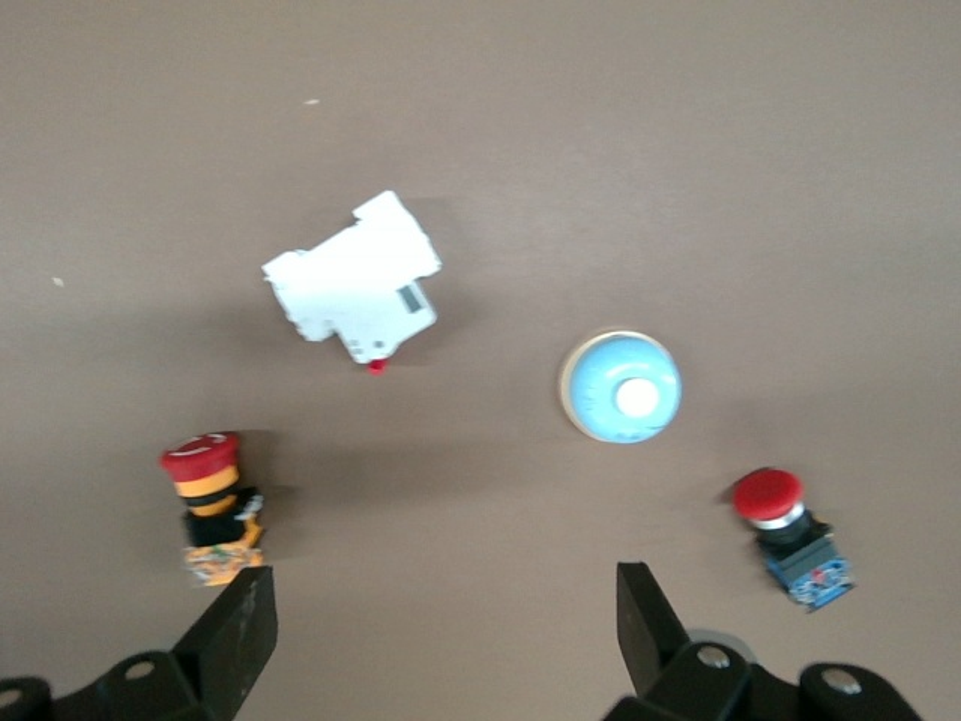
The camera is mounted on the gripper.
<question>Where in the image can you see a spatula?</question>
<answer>This photo doesn't show any spatula.</answer>
<question>At which pixel can you see a red emergency-stop button, and how far away, in m?</question>
<answer>210,503, 0.30 m</answer>
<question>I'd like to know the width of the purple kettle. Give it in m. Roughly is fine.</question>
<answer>The camera can't see the purple kettle from here.</answer>
<question>Point to a white circuit breaker, then give the depth in m.</question>
<answer>356,283, 0.28 m</answer>
